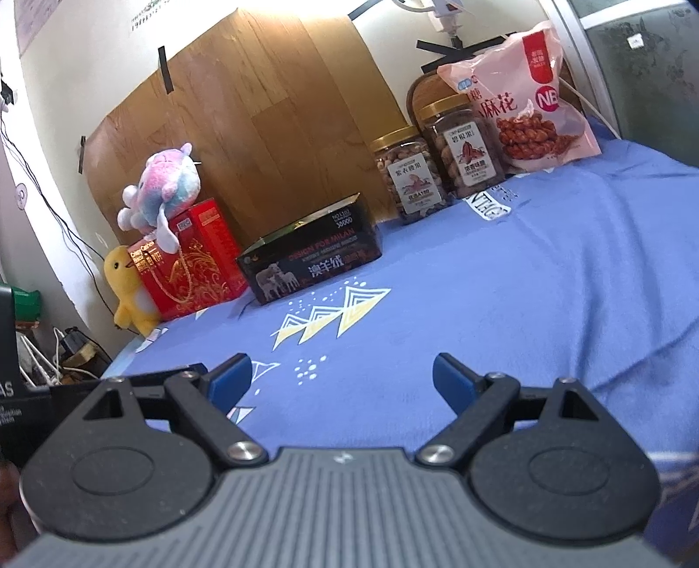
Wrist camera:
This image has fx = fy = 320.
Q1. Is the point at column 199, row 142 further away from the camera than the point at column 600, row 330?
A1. Yes

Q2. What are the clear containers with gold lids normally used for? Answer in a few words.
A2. Storing food

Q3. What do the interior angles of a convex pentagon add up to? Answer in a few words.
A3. 540 degrees

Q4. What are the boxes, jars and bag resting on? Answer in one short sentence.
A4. They are resting on a surface covered with a blue patterned cloth.

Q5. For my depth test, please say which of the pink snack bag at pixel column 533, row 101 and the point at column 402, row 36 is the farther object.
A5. The point at column 402, row 36

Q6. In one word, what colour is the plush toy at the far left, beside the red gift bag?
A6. Yellow

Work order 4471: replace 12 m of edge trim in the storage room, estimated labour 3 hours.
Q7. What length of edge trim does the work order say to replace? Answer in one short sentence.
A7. The work order says to replace 12 m of edge trim.

